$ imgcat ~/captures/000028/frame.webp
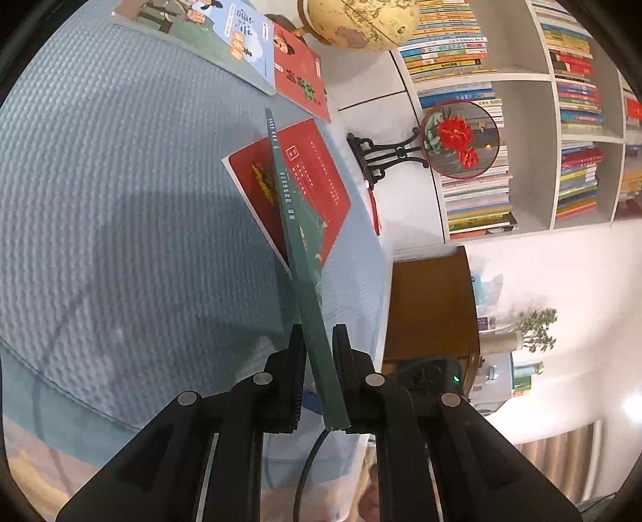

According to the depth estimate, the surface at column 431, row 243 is 73.2 centimeters from the camera.
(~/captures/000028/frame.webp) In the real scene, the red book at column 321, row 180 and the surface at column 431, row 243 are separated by 54.3 centimeters, point to point.
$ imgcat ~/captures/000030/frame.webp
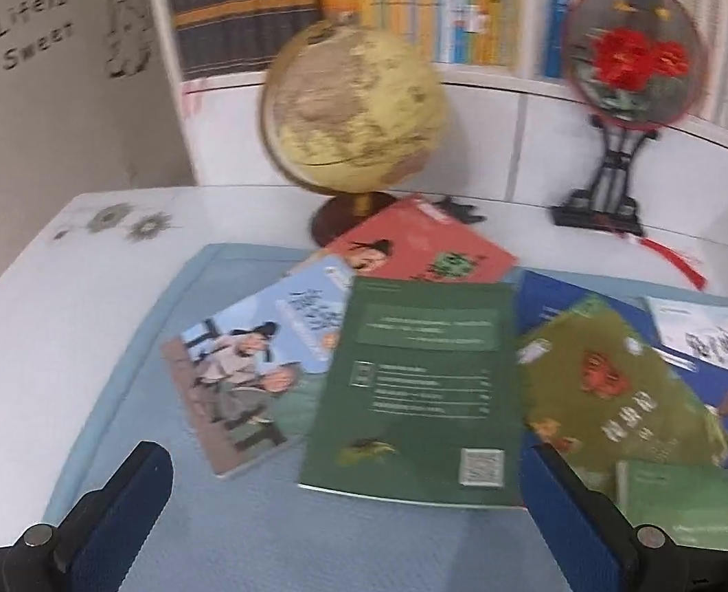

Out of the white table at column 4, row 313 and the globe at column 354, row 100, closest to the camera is the globe.
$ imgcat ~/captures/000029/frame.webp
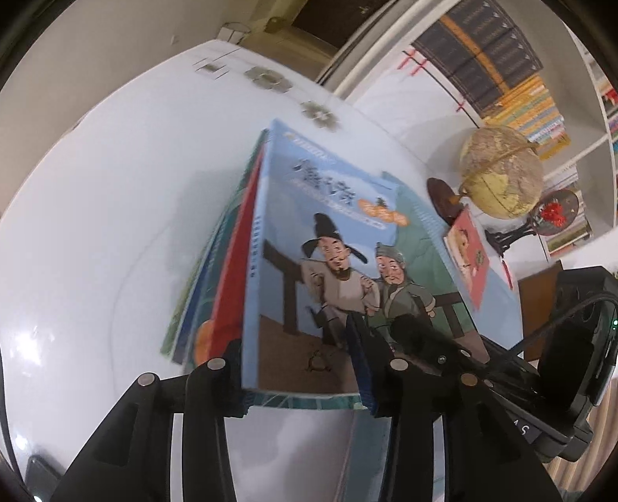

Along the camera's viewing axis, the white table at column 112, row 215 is 14.9 centimeters out.
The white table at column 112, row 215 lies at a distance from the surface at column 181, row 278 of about 8.5 centimeters.
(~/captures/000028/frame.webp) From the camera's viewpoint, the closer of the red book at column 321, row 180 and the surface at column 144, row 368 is the surface at column 144, row 368.
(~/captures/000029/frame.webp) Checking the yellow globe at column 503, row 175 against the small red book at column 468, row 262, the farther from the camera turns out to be the small red book.
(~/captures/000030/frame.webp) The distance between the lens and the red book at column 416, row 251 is 47.9 centimeters.
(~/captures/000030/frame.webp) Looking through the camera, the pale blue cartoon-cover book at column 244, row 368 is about 36.6 centimeters away.
